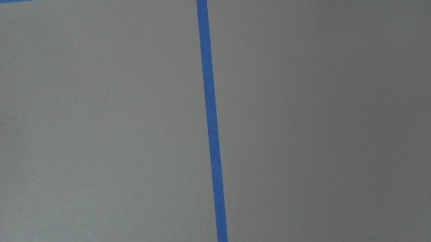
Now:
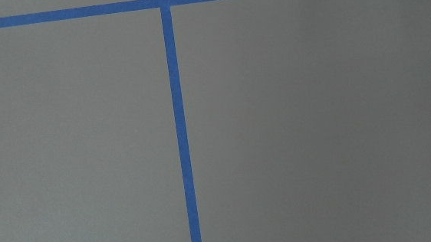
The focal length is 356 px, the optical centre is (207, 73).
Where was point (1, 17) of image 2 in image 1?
out of view
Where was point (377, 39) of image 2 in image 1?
[423, 28]
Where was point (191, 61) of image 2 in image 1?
[224, 43]
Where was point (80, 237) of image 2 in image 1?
[105, 215]
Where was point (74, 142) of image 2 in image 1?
[102, 119]
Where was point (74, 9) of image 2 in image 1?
out of view
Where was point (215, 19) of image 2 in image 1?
[252, 0]
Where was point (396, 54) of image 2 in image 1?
out of view
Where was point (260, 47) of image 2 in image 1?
[297, 31]
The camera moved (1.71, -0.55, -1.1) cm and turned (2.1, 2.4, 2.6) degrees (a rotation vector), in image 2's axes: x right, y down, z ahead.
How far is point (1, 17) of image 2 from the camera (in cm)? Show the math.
Match in image 1: out of view, so can't triangulate
Depth by eye ~ 34.6 cm
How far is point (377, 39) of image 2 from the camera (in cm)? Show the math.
Match in image 1: (423, 28)
Lens distortion: small
Without the rotation = (423, 28) rotated by (-2.1, -2.4, -2.6) degrees = (400, 33)
Disparity in x = 400 - 377 = 23 px
Pixels from centre = 400 - 207 = 193 px
Depth = (focal length * move right - pixels from centre * move ahead) / disparity = (356 * 1.71 - 193 * (-1.1)) / 23 = (608.76 - (-212.3)) / 23 = 821.06 / 23 = 35.7 cm
